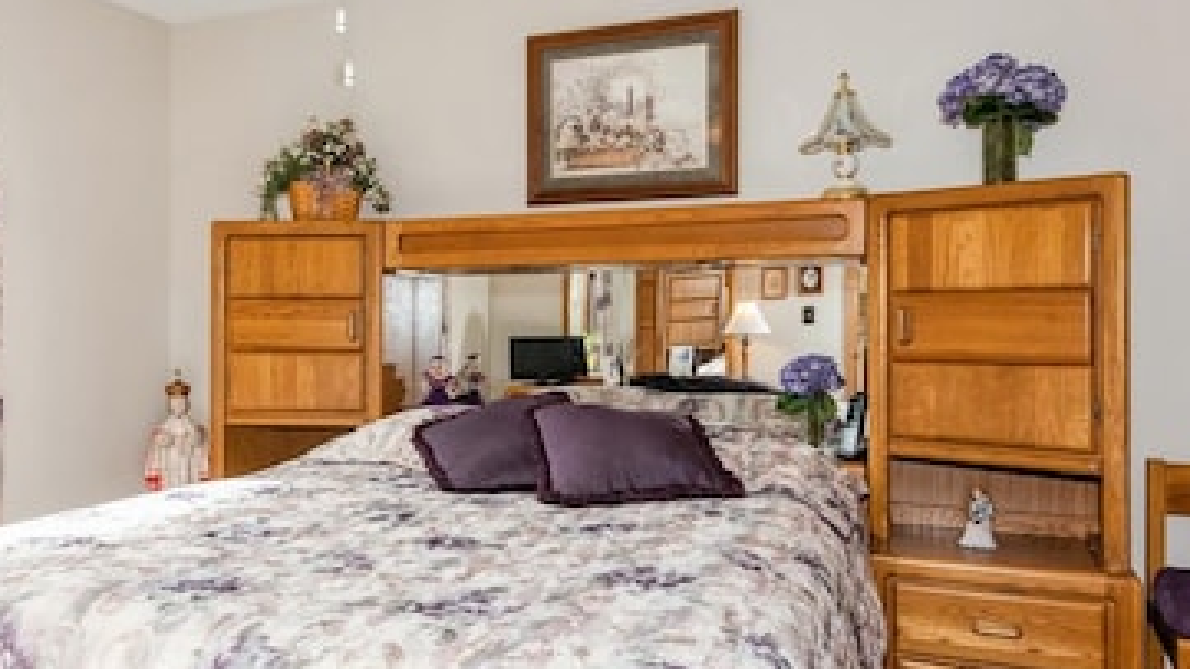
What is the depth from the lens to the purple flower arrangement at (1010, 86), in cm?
292.8
